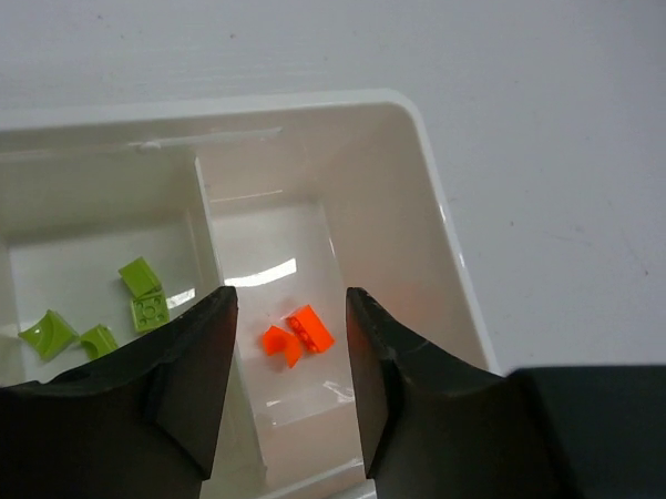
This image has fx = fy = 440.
As the camera sees it, getting the stray green brick seen at (51, 334) to the tiny green brick seen at (150, 312) takes a move of 3.9 cm to the right, 0.8 cm up and 1.3 cm forward.
Compared with the jaws, the lime-green brick seen at (98, 342) is further to the left in the image.
